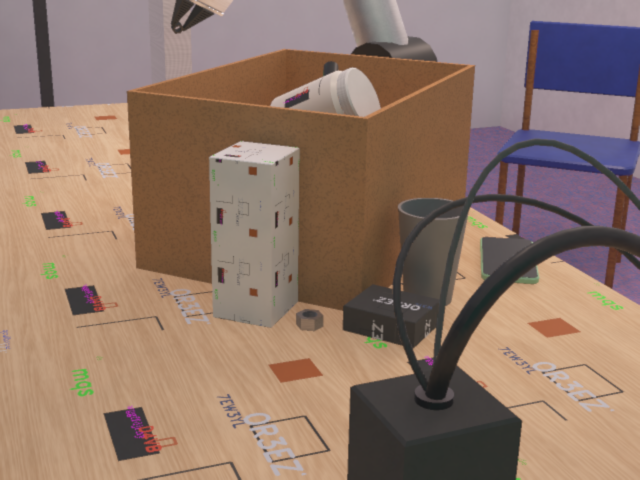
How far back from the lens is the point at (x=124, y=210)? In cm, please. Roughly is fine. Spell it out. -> one hundred thirty-four centimetres
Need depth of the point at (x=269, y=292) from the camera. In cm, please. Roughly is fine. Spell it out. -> ninety-six centimetres
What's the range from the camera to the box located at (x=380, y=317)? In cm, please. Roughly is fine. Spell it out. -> ninety-five centimetres
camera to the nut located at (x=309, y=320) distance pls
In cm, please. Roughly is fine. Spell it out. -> ninety-seven centimetres
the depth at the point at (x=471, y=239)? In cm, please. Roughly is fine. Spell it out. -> one hundred twenty-five centimetres
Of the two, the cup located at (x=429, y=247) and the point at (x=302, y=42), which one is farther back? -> the point at (x=302, y=42)
